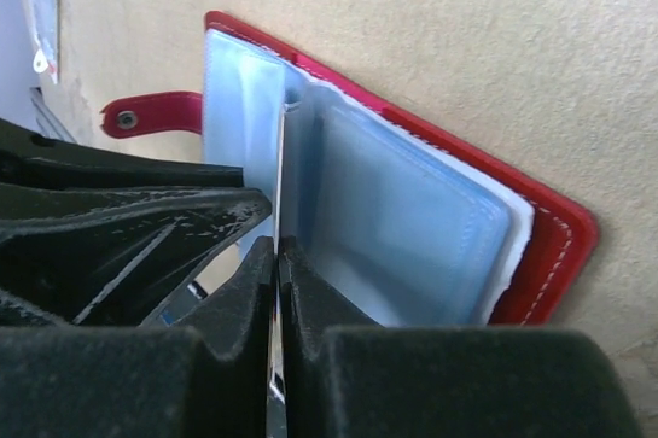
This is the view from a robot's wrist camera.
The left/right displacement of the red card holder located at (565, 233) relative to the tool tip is 60 millimetres right.
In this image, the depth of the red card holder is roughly 97 millimetres.
